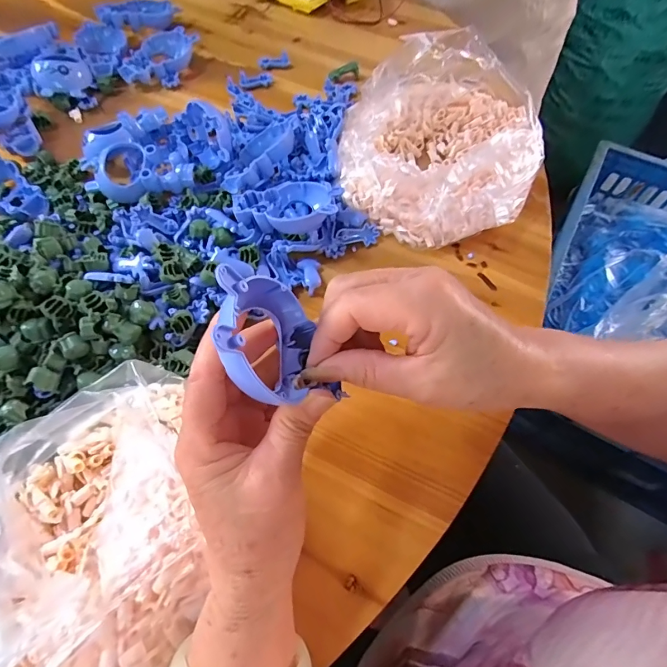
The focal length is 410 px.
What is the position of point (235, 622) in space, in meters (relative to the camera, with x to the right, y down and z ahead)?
(-0.045, 0.131, 0.187)

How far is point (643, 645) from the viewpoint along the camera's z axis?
0.21 metres

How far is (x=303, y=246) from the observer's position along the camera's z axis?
36.1 cm

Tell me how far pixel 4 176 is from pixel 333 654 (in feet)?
1.66

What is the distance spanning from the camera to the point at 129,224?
0.36 metres

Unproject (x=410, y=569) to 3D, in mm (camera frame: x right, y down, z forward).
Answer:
(50, 152, 264)

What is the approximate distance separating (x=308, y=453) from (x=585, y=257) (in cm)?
94.2

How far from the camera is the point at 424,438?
30.2cm

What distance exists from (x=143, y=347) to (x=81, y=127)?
32.5 centimetres

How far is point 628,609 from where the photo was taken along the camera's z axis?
0.22 meters

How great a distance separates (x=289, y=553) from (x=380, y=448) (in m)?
0.12

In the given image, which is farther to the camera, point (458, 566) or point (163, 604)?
point (458, 566)

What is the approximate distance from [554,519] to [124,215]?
0.57 meters

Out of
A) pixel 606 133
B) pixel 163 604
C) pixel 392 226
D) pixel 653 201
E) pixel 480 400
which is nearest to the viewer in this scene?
pixel 480 400

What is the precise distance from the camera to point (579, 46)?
1141 millimetres

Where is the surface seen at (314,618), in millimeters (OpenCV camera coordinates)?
(-12, 174, 252)

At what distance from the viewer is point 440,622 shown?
0.34m

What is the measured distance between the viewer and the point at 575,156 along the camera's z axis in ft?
4.36

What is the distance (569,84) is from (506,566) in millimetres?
1356

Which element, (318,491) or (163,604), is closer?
(163,604)

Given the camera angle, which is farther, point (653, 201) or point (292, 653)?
point (653, 201)

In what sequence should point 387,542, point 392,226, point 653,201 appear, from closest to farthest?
1. point 387,542
2. point 392,226
3. point 653,201

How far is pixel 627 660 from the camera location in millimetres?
204
